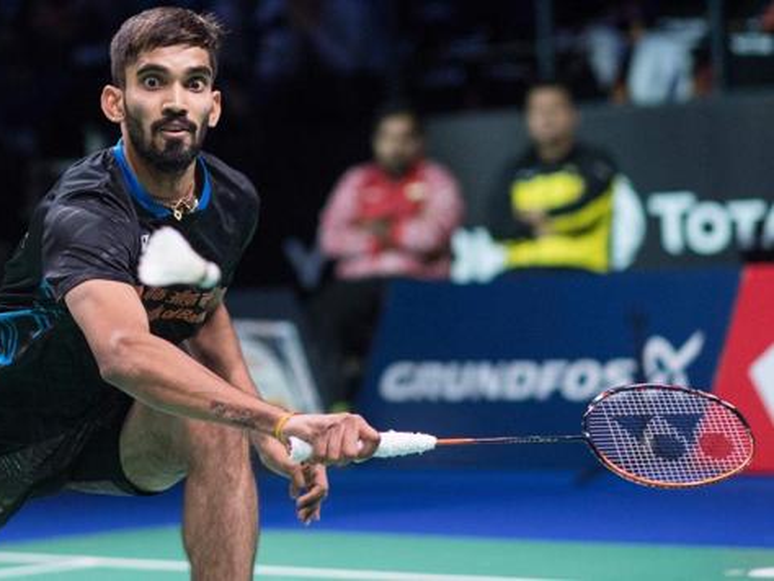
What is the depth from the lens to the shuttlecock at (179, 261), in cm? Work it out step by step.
Edges: (137, 272), (221, 272)
True size across the line of sight ≈ 17.1 cm
Size in the image = 221 - 137 = 84 px
Focal length ≈ 3270 px
Distance = focal length * true size / size in the image = 3270 * 17.1 / 84 = 665.7 cm
